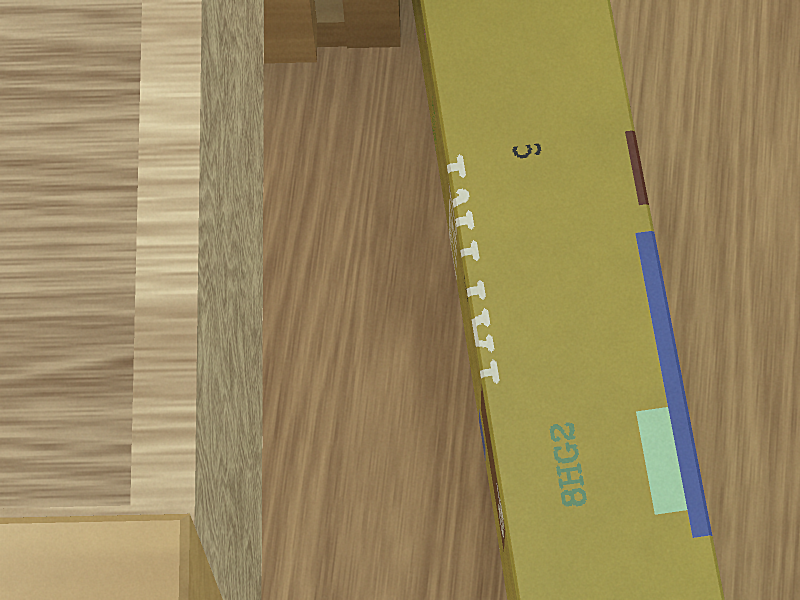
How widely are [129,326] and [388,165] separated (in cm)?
20.1

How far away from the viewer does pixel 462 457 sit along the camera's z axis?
1.938 ft

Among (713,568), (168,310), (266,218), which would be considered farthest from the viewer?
(266,218)

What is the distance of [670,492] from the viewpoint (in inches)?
21.54

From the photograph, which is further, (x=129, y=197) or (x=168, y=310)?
(x=129, y=197)

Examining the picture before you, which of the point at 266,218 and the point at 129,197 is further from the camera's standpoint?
the point at 266,218

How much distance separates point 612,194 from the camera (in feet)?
1.879

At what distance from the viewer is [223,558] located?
34.1 centimetres

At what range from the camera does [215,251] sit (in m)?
0.339

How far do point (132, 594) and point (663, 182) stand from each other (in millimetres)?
360

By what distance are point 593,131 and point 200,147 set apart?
26.8 centimetres

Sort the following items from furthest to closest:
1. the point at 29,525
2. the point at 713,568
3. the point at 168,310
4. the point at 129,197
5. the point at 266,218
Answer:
the point at 266,218 > the point at 713,568 > the point at 129,197 > the point at 168,310 > the point at 29,525

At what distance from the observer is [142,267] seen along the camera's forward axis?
0.314m

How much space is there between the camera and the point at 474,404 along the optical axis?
1.953 ft

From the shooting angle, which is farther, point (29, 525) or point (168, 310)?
point (168, 310)

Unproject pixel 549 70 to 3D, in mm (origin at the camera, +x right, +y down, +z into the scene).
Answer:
(36, -55, 584)

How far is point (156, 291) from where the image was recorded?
313 mm

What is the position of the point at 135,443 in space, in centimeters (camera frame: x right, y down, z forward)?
(-3.3, 1.8, 30.6)

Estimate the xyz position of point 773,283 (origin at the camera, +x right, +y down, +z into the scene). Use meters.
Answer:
(0.092, -0.004, 0.605)

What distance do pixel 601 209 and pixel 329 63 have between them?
0.095 meters

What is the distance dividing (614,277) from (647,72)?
0.081 meters

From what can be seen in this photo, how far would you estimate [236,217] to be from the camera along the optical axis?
1.235ft

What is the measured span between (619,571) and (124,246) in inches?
6.41
